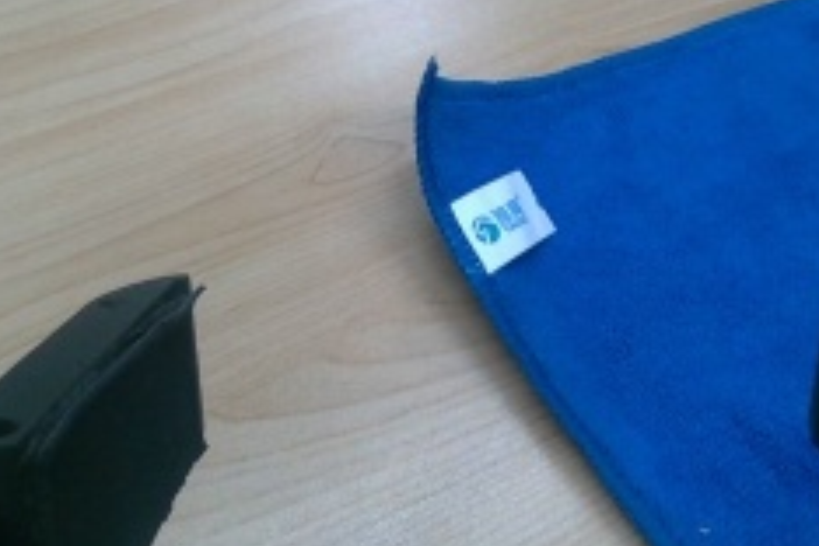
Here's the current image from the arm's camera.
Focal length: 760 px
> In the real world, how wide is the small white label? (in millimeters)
20
